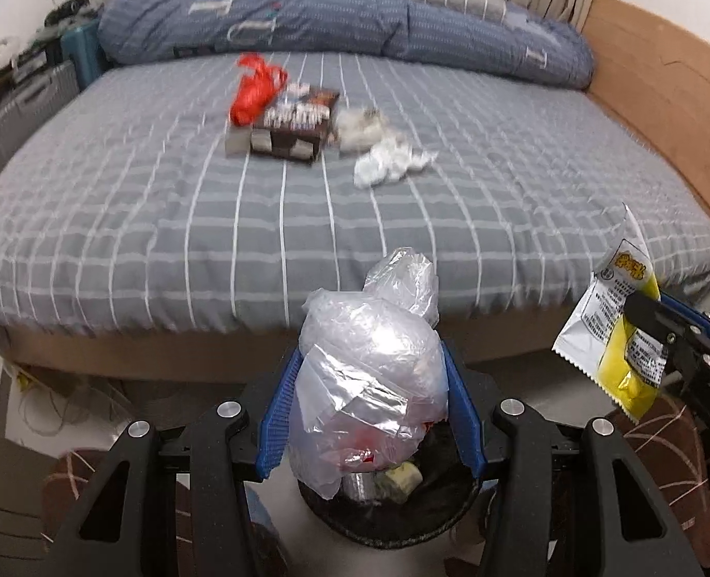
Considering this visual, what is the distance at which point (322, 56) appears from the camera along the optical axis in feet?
2.407

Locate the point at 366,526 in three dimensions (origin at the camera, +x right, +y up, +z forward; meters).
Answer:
(0.012, -0.359, 0.382)

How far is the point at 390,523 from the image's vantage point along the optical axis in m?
0.408

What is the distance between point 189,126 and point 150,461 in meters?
0.508

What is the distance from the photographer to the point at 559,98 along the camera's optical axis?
0.858 meters

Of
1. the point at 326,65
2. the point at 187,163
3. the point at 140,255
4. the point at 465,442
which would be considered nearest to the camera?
the point at 465,442

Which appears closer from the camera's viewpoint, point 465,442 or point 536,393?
point 465,442

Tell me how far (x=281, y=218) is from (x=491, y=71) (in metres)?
1.017

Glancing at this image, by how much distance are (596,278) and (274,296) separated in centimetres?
24.6

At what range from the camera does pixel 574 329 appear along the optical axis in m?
0.126

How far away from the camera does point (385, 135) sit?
38.8 centimetres

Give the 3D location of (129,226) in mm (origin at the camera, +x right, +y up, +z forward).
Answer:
(-246, 63, 277)

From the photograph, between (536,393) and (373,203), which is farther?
(536,393)

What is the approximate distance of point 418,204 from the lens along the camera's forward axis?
323 millimetres

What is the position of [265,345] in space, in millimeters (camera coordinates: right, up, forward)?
(-107, -68, 365)

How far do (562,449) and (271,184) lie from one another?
34.4cm

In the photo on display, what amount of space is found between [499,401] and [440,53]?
40.97 inches

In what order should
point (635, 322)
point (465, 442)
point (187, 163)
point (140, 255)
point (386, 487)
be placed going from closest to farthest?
point (465, 442) < point (635, 322) < point (140, 255) < point (187, 163) < point (386, 487)

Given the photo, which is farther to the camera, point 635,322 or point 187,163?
point 187,163

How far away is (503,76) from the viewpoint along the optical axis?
893mm

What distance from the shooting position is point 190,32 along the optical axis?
25.06 inches

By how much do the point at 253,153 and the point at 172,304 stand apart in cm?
21.5

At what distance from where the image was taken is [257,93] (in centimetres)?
37.5
